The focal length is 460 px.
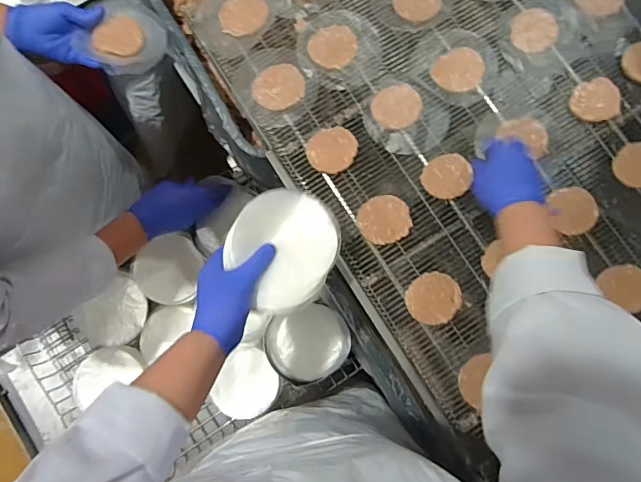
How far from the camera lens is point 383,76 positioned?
0.669m

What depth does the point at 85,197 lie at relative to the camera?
735 millimetres

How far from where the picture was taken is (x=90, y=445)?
0.369 meters

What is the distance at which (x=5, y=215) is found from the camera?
1.833 ft

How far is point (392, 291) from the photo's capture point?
24.38 inches

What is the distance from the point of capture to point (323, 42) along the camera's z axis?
676 mm

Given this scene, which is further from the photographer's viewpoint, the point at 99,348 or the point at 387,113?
the point at 99,348

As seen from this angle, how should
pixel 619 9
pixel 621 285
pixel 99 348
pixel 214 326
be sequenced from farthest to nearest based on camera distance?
pixel 99 348 > pixel 619 9 > pixel 621 285 > pixel 214 326

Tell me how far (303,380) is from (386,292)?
0.275 meters

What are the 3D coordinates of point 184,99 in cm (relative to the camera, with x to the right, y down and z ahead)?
(-33.9, -35.3, 114.7)

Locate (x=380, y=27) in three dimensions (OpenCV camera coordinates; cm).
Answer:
(8.9, -31.6, 68.2)

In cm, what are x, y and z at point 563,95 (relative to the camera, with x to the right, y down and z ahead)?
(35.3, -21.2, 67.0)

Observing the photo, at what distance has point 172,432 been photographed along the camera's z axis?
41.0cm

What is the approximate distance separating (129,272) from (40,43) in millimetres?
400

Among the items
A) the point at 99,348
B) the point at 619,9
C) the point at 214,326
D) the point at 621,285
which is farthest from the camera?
the point at 99,348

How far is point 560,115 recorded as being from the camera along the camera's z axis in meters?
0.656

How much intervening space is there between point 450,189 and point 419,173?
48 mm

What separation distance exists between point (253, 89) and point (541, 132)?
41.3 cm

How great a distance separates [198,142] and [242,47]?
2.140 ft

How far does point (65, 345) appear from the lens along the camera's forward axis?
870 millimetres

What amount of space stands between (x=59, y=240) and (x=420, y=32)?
62.3cm

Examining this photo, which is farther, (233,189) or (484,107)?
(233,189)

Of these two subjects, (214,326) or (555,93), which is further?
(555,93)
